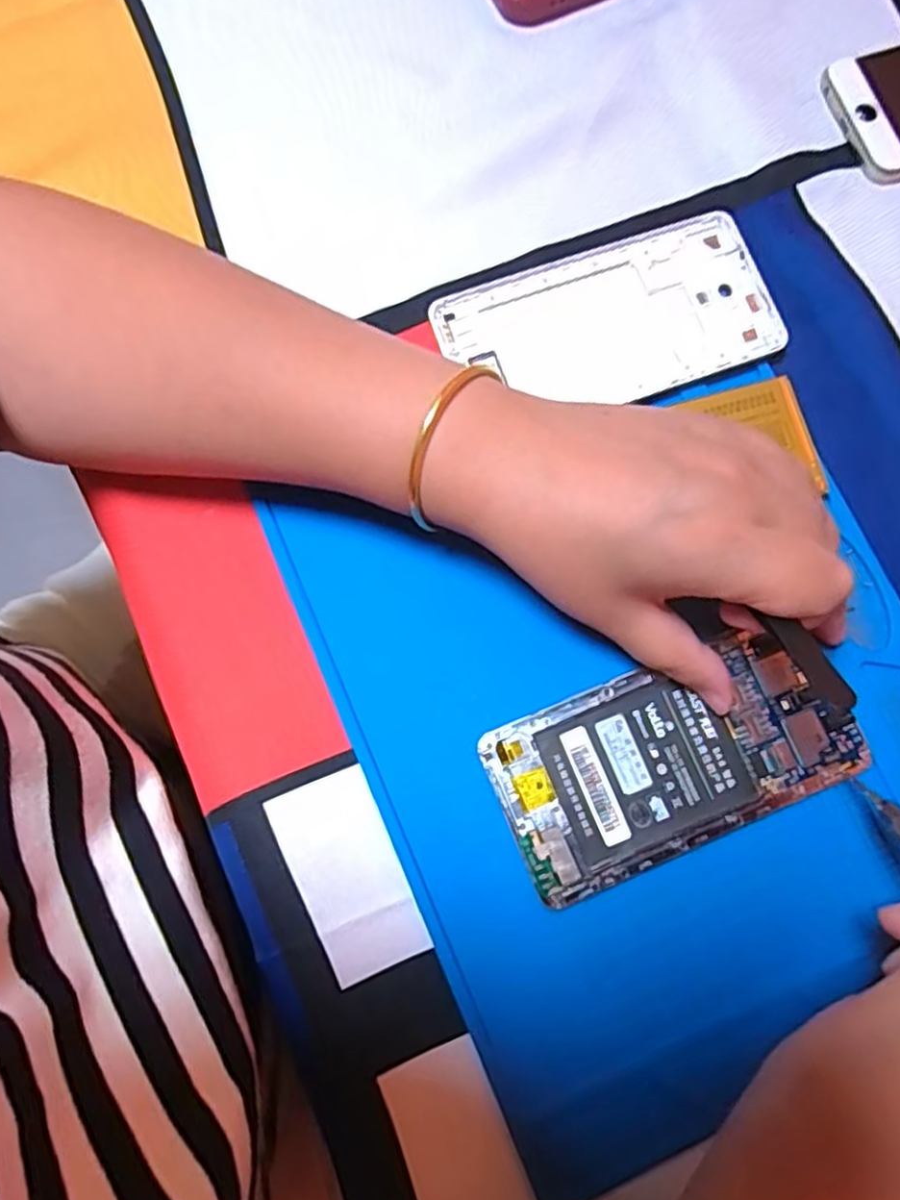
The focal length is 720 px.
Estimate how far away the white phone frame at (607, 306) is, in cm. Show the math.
Opposite edges: (442, 355), (754, 258)
Actual size parallel to the image plane ≈ 14.2 cm
Size in pixels = √((754 − 442)² + (355 − 258)²) = 327 px
Depth = focal length × actual size / size in pixels = 720 × 14.2 / 327 = 31.3 cm
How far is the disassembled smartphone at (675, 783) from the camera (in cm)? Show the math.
Opposite edges: (513, 838), (851, 689)
Actual size parallel to the image plane ≈ 14.4 cm
Size in pixels = √((851 − 513)² + (838 − 689)²) = 369 px
Depth = focal length × actual size / size in pixels = 720 × 14.4 / 369 = 28.1 cm
